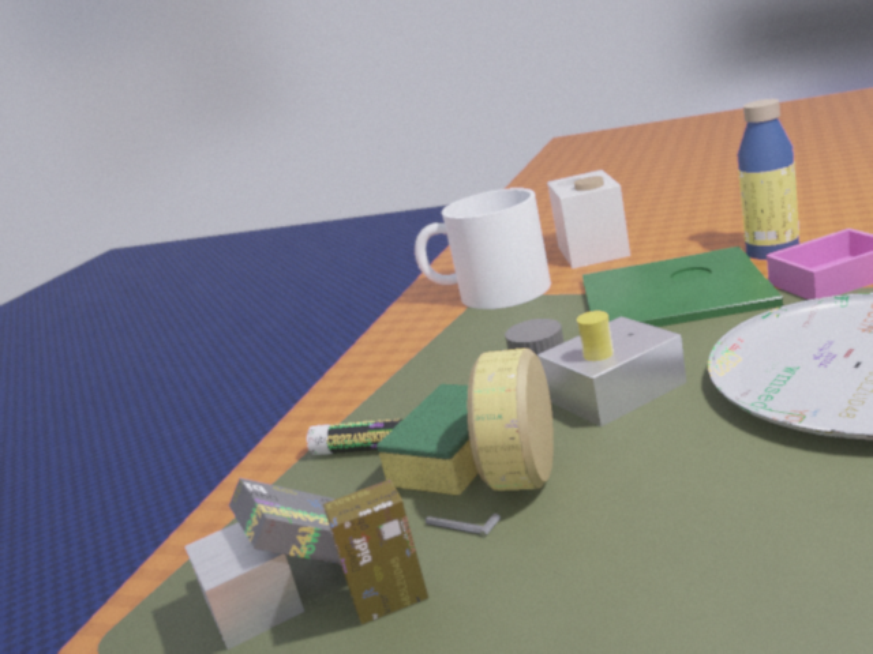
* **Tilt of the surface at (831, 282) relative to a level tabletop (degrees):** 90
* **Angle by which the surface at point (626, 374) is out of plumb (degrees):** 0
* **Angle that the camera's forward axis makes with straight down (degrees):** 69
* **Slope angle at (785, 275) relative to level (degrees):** 90
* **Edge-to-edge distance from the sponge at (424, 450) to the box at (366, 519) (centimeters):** 7.5
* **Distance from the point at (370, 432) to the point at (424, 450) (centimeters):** 8.2
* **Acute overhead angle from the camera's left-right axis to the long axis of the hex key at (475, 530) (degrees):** 32
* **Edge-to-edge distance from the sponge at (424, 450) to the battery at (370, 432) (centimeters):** 1.4
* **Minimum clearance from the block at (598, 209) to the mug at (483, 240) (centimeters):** 3.2
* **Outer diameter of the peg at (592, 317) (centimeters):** 2.1
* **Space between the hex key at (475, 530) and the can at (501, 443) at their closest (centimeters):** 1.6
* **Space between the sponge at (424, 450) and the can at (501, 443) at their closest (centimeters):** 0.5
